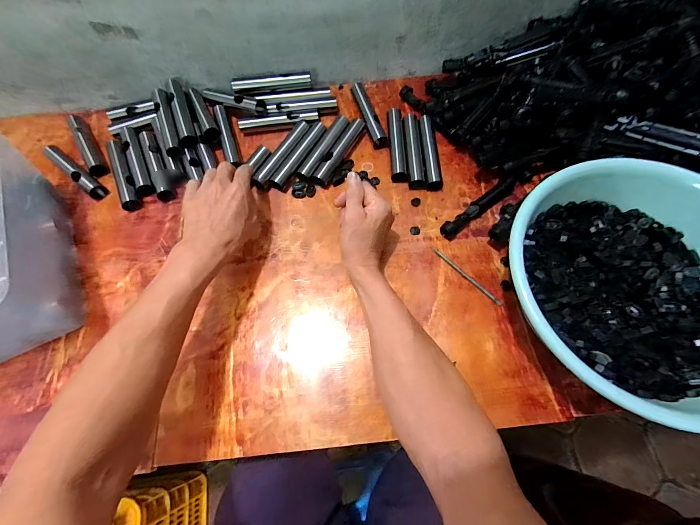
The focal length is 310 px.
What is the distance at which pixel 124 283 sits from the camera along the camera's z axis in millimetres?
454

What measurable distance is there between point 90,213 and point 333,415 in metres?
0.493

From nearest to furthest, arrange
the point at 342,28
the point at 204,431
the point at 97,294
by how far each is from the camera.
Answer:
the point at 204,431 < the point at 97,294 < the point at 342,28

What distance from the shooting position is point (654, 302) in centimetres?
39.1

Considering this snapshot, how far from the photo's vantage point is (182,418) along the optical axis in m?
0.384

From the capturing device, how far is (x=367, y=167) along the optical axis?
0.520 metres

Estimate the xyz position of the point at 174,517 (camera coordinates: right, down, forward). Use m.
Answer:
(-0.421, 0.610, 0.749)

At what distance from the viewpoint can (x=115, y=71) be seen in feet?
1.743

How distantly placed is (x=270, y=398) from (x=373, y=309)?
169 millimetres

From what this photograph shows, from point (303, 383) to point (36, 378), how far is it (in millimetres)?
345

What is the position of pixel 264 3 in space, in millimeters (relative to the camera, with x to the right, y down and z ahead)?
(-129, -387, 468)

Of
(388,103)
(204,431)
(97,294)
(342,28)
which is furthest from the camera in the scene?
(388,103)

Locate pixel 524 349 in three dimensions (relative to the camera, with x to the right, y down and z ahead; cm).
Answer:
(22.3, 11.2, 40.0)

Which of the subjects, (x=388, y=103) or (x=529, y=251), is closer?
(x=529, y=251)

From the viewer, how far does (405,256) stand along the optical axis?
0.454 meters

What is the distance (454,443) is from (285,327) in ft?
0.790

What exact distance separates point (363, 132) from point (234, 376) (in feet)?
1.430

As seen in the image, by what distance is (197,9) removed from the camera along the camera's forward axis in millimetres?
469

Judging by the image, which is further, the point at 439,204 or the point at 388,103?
the point at 388,103

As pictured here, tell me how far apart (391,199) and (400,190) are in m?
0.023

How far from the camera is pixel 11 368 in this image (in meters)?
0.408

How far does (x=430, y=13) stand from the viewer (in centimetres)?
50.1

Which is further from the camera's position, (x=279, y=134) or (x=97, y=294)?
(x=279, y=134)
